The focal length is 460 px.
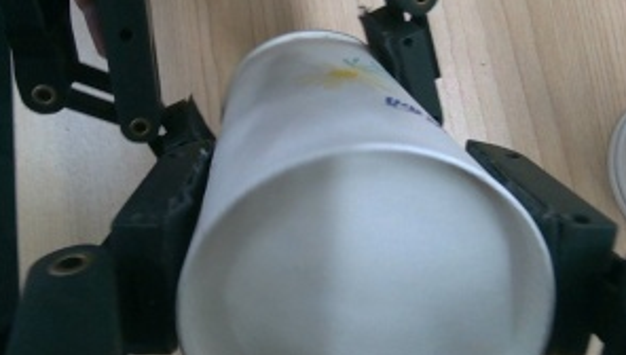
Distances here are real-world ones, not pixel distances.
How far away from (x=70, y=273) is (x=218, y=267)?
0.065 feet

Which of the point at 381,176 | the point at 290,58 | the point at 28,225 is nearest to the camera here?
the point at 381,176

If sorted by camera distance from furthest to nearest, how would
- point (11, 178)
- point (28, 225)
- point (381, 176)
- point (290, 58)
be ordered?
point (11, 178) → point (28, 225) → point (290, 58) → point (381, 176)

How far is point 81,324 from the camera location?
5.5cm

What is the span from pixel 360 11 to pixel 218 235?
162mm

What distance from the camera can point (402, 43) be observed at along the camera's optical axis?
11.8 cm

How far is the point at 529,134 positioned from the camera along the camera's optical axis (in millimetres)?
197

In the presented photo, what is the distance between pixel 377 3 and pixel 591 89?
0.327ft

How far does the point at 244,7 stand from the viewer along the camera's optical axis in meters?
0.199

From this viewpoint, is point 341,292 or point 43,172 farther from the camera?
point 43,172

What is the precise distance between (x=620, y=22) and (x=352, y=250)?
20.5 centimetres

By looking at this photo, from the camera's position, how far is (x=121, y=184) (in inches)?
7.49

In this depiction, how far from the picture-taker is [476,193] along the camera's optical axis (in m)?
0.064

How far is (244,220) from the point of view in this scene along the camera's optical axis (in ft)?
0.211

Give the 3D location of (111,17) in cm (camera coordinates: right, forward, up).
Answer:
(-4.5, 9.8, 3.5)

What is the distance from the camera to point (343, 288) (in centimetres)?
6.9

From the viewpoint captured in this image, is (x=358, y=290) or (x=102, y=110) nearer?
(x=358, y=290)

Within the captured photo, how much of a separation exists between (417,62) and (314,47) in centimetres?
3.5

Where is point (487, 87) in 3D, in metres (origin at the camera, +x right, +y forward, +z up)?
(0.075, 0.198, 0.039)

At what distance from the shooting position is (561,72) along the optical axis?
0.200m

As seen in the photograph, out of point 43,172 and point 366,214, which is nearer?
point 366,214

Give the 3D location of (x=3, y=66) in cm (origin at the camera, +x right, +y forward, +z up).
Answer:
(-16.8, 23.9, 6.0)

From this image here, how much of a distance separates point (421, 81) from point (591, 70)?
4.72 inches
